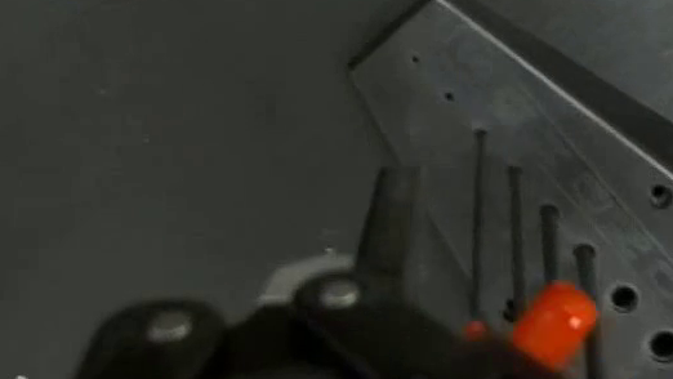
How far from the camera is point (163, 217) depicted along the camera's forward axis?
1.421ft

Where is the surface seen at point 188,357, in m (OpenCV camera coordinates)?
(-0.015, 0.018, 0.108)

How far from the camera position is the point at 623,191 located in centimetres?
35.6

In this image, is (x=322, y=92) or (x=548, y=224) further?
(x=322, y=92)

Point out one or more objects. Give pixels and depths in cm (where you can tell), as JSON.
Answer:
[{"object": "flat black stand", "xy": [571, 157], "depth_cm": 35.8}, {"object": "orange-red handle", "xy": [557, 325]}]

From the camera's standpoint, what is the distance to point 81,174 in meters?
0.431

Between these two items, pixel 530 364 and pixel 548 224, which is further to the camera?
pixel 548 224

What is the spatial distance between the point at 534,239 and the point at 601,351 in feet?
0.176

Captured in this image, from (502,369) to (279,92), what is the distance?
0.313 meters

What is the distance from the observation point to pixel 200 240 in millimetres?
434

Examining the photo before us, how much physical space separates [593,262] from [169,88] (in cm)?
18.8

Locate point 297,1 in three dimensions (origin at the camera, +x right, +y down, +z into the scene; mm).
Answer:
(-15, -75, 382)

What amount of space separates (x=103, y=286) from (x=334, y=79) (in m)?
0.146

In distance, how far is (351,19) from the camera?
1.249ft

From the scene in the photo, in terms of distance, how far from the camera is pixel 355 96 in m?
0.393

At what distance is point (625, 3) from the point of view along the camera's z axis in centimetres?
35.6

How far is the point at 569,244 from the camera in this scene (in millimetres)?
370

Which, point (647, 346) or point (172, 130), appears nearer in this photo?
point (647, 346)
